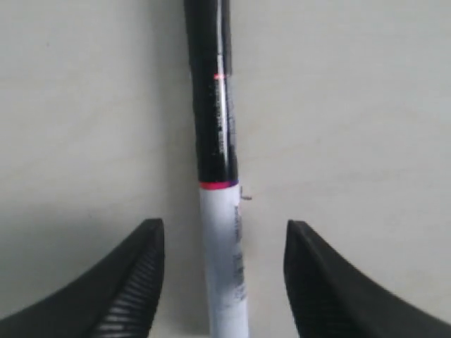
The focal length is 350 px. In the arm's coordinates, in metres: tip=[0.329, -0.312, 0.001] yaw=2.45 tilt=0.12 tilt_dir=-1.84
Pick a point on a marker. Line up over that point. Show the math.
Marker: pixel (218, 211)
Spot straight below the gripper: (229, 245)
Error right in the image ≈ -0.004 m
Error up in the image ≈ 0.012 m
Image right, in the arm's axes = (cos(yaw), sin(yaw)) = (cos(2.45), sin(2.45)) = (-0.770, 0.638)
Image up, in the arm's axes = (-sin(yaw), cos(yaw)) = (-0.638, -0.770)
Move = error right * image right + error up * image up = -0.004 * (-0.770, 0.638) + 0.012 * (-0.638, -0.770) = (-0.005, -0.012) m
Target = tip + move = (0.329, -0.312) + (-0.005, -0.012) = (0.324, -0.324) m
Length of the move = sqrt((-0.005)^2 + (-0.012)^2) = 0.013 m
Lined up before the move (within 0.02 m)? 0.013 < 0.02, so yes
